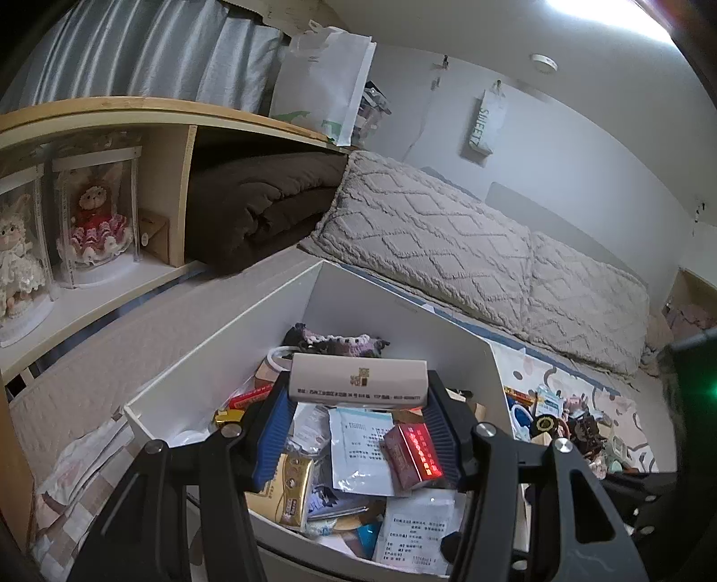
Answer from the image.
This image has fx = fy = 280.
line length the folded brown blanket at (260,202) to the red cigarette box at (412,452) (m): 0.442
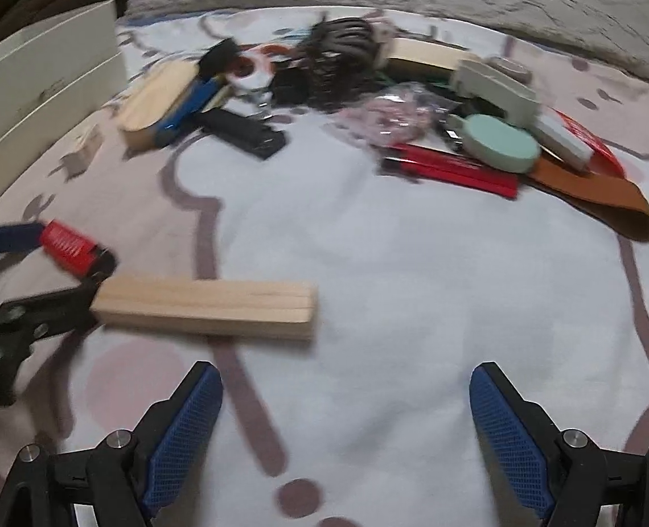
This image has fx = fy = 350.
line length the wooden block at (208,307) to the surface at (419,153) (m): 0.136
